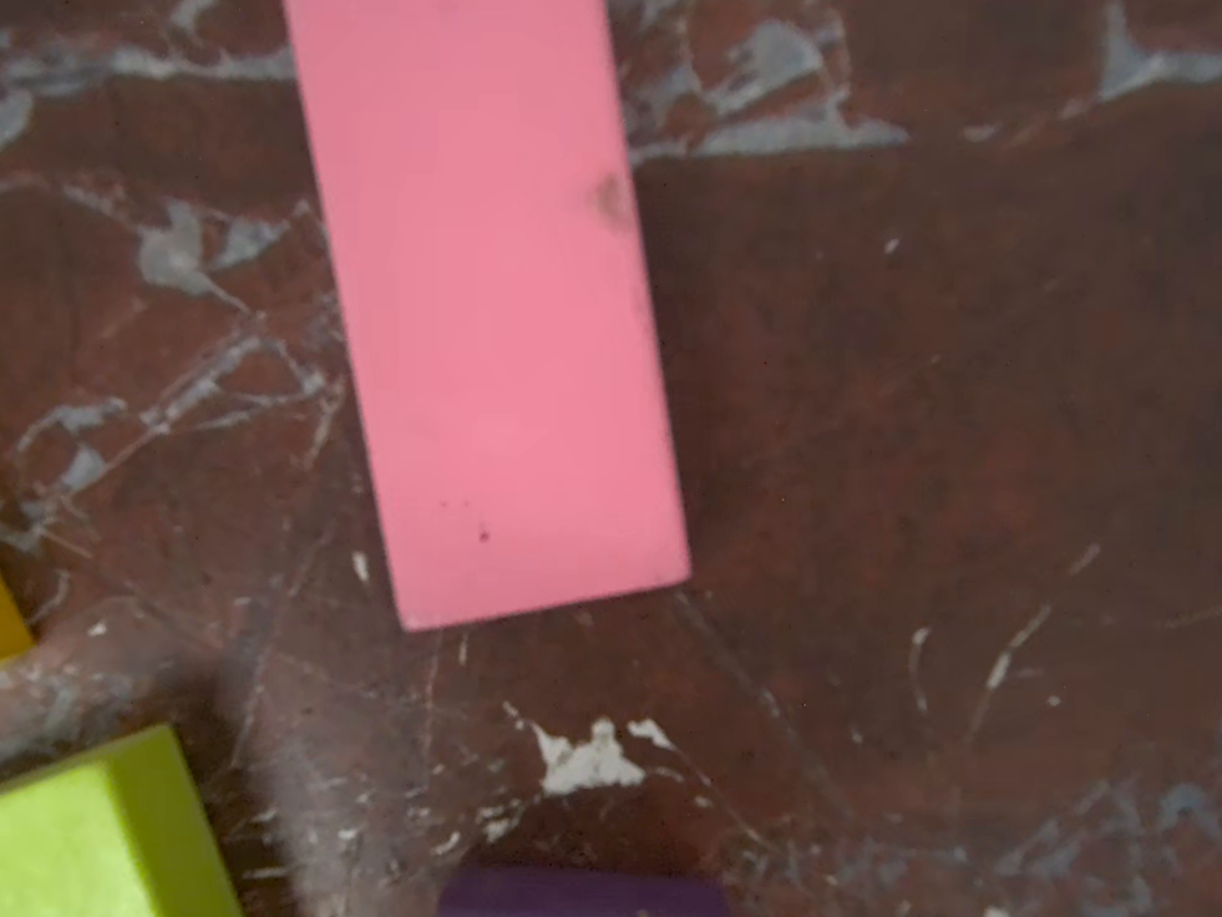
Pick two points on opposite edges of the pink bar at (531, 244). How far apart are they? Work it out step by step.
Real size ≈ 2.8 cm
Opposite edges: (336, 279), (637, 226)
Size in the image = √((637 − 336)² + (279 − 226)²) = 306 px
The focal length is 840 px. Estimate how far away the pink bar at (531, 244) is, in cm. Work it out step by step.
Distance = focal length × real size / size in the image = 840 × 2.8 / 306 = 7.7 cm
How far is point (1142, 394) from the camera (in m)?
0.093
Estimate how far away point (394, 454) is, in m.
0.080
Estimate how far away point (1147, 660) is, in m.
0.096
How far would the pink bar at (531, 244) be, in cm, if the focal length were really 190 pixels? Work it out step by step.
Distance = focal length × real size / size in the image = 190 × 2.8 / 306 = 1.7 cm
